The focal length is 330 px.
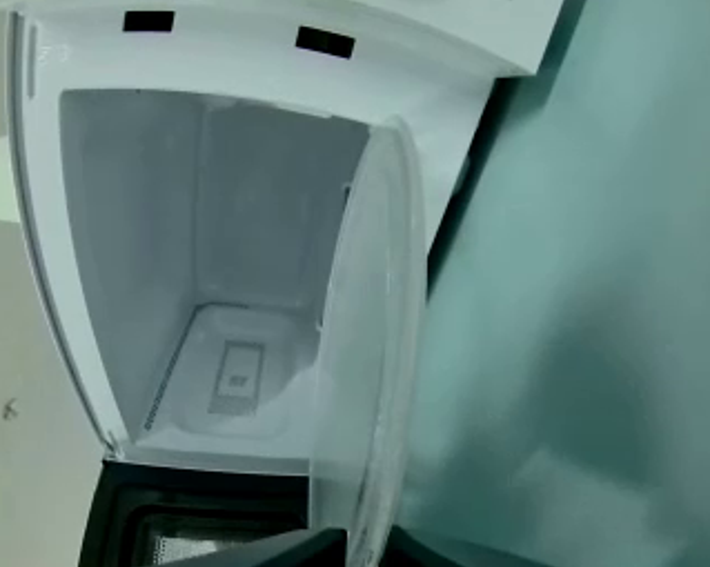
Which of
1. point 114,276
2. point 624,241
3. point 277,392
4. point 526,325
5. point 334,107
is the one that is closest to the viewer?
point 624,241

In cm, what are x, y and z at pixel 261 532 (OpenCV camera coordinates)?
(-8.6, 21.4, 23.7)

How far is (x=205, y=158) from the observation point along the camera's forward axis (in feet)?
1.282

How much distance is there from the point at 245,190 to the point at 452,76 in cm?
32.2

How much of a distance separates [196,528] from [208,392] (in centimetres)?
15.7

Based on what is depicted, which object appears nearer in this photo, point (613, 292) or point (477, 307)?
point (613, 292)

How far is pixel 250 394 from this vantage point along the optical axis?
372mm

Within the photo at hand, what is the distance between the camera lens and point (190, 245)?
0.426 metres

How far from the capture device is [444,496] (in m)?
0.148

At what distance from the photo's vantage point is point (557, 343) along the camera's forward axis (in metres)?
0.107

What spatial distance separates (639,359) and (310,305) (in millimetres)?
451

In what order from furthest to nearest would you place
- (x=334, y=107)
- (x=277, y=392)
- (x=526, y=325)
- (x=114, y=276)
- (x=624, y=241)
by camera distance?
(x=277, y=392)
(x=114, y=276)
(x=334, y=107)
(x=526, y=325)
(x=624, y=241)

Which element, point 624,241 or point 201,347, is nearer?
point 624,241

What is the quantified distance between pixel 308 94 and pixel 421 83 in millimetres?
52

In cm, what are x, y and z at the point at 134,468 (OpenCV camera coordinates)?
(-20.5, 15.7, 24.4)

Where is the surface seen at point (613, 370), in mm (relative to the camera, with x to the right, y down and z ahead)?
(77, 22, 82)

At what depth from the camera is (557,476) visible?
0.088m

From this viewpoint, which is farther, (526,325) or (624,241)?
(526,325)

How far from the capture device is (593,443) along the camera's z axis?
0.080 meters

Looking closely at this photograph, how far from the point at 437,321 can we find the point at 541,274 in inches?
3.47

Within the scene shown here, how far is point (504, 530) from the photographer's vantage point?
10.2cm

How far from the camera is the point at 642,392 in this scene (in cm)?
7.0

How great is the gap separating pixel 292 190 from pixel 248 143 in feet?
0.253
